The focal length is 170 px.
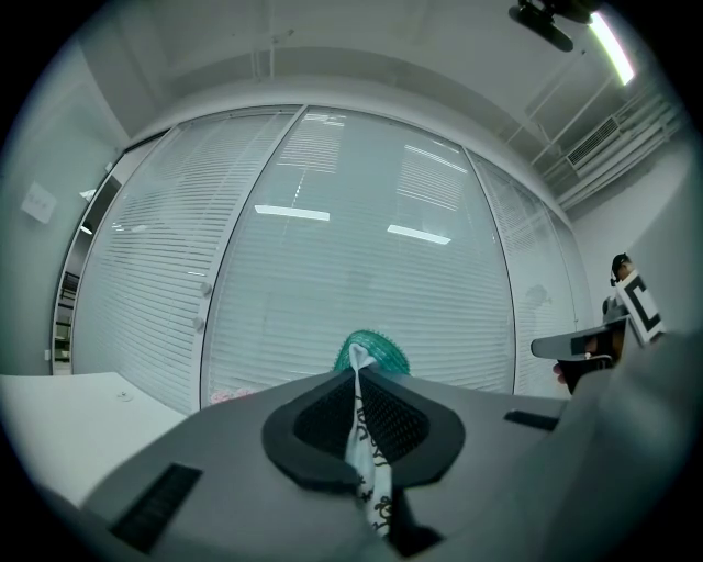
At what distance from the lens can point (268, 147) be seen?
1.859 ft

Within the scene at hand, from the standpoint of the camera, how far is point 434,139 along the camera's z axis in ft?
2.647

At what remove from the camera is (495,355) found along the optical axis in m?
0.473

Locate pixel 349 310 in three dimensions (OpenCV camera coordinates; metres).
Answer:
(-0.011, 0.071, 0.443)

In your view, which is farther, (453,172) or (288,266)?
(453,172)

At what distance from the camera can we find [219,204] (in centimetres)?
45.6

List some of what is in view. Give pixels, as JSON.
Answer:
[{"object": "printed pouch fabric", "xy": [366, 450]}]

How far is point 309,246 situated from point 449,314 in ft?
1.601

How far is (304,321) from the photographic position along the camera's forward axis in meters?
0.415

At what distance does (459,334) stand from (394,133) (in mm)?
1068

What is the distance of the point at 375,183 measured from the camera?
0.586 m

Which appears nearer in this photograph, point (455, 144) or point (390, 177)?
point (390, 177)

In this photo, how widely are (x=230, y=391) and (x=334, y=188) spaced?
0.684 metres

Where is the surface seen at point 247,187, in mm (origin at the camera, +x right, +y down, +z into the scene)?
(-376, -344, 481)

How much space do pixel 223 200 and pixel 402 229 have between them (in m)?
0.645

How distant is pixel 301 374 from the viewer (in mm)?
377

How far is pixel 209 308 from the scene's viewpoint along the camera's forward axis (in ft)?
1.200

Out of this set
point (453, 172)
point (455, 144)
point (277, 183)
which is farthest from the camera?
point (455, 144)
